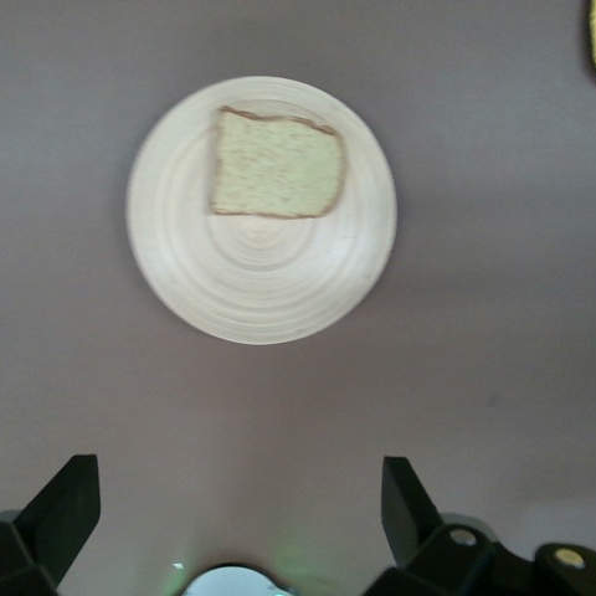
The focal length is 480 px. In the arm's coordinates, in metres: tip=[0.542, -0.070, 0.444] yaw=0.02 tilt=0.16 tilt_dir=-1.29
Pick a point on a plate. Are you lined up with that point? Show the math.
Plate: pixel (257, 279)
Going straight down, the gripper lands at: (247, 268)
Error right in the image: about 0.013 m
Error up in the image: about -0.014 m
Image right, in the arm's axes = (cos(yaw), sin(yaw)) = (cos(0.02), sin(0.02)) = (1.000, 0.020)
Image up, in the arm's axes = (-sin(yaw), cos(yaw)) = (-0.020, 1.000)
Move = error right * image right + error up * image up = 0.013 * (1.000, 0.020) + (-0.014) * (-0.020, 1.000) = (0.013, -0.014) m
Target = tip + move = (0.542, -0.070) + (0.013, -0.014) = (0.555, -0.084) m
Distance to move = sqrt(0.013^2 + (-0.014)^2) = 0.019 m
Lined up (within 0.02 m)? 0.019 < 0.02, so yes
